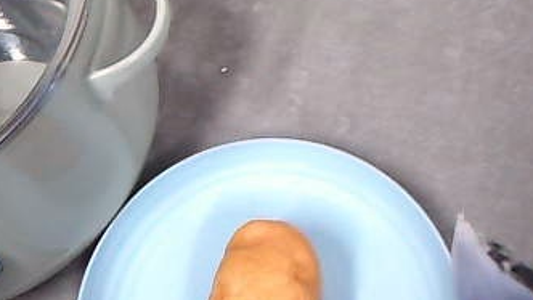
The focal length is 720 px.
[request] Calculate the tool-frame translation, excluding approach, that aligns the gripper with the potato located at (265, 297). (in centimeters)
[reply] Move 2.7 centimeters to the right and 13.0 centimeters down.
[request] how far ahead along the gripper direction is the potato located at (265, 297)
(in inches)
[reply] Estimated 6.7 inches.
